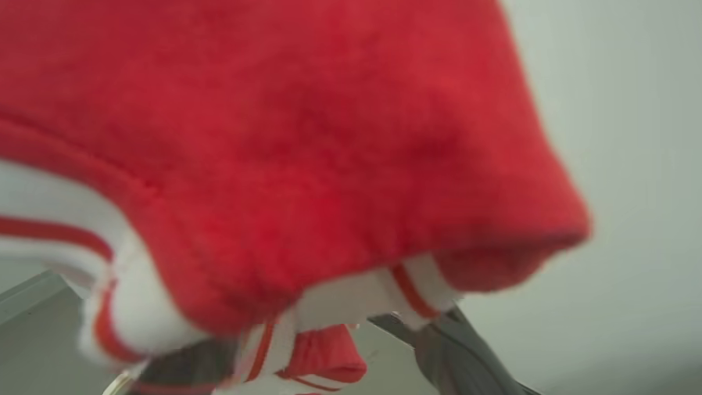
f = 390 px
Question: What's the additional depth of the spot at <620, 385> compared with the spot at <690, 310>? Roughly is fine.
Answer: 7 cm

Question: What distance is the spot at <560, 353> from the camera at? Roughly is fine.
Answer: 52 cm

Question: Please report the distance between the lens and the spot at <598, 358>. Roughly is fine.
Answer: 48 cm

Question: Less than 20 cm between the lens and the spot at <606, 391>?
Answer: No

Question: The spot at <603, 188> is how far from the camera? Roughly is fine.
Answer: 43 cm

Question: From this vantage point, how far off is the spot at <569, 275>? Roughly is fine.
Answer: 48 cm

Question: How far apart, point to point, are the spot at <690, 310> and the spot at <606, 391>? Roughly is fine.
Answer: 16 cm

